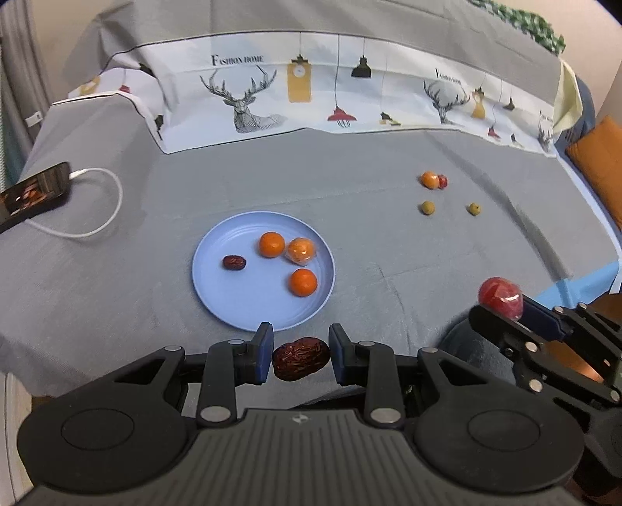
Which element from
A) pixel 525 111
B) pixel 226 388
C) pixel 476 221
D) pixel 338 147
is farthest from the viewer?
pixel 525 111

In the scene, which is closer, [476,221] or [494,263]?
[494,263]

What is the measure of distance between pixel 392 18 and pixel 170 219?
0.72 meters

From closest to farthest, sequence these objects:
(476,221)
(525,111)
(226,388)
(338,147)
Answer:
(226,388), (476,221), (338,147), (525,111)

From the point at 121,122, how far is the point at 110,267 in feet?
0.89

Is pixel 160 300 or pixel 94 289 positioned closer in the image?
pixel 94 289

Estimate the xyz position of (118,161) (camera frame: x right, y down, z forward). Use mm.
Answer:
(-275, -146, 352)

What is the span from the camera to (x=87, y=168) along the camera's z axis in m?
0.29

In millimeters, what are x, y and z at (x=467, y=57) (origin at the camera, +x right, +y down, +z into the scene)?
(498, -612, 610)

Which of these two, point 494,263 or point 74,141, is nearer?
point 74,141

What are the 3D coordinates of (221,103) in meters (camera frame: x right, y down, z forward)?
(-0.193, -0.370, 0.598)

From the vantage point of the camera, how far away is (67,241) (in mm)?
239

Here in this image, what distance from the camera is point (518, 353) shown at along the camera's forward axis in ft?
0.38

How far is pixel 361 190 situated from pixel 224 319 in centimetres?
35.2

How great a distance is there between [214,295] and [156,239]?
0.425 ft

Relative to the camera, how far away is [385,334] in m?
0.38

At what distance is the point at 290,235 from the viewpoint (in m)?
0.44

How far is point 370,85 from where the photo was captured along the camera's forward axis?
657 millimetres

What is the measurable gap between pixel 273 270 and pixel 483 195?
528 mm

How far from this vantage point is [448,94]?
0.69m

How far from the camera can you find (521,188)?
0.62 meters

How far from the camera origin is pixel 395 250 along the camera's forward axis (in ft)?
1.50

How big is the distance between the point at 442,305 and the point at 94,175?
53.1 cm
